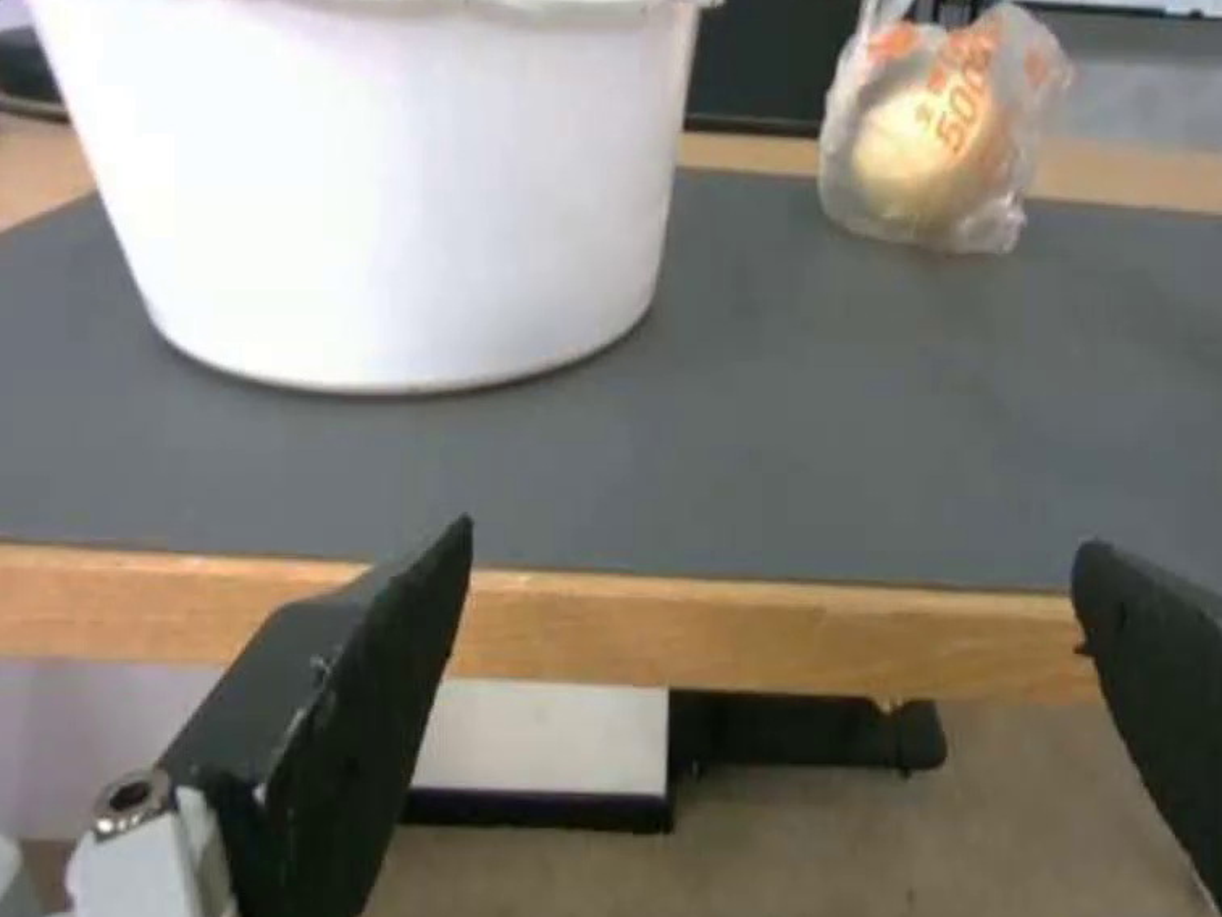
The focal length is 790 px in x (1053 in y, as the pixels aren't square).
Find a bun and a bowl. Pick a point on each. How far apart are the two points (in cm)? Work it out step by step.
Bun: at (929, 136), depth ≈ 40.5 cm
Bowl: at (372, 176), depth ≈ 22.7 cm
Offset in the image plane ≈ 22.6 cm
Depth offset = 40.5 − 22.7 = 17.8 cm
Straight-line distance = √(offset in the image plane² + depth offset²) = √(22.6² + 17.8²) = 28.8 cm
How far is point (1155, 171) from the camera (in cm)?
67.6
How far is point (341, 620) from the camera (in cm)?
9.5
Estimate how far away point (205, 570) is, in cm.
20.9
